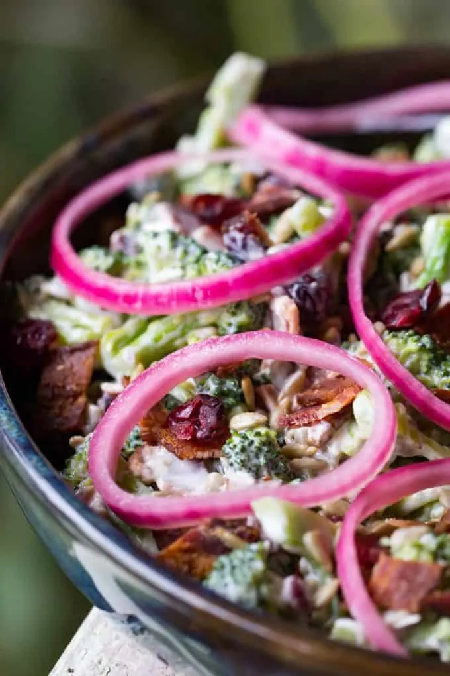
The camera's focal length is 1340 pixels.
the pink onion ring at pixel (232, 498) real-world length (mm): 59
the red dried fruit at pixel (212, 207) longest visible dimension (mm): 14
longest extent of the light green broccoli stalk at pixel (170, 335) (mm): 35
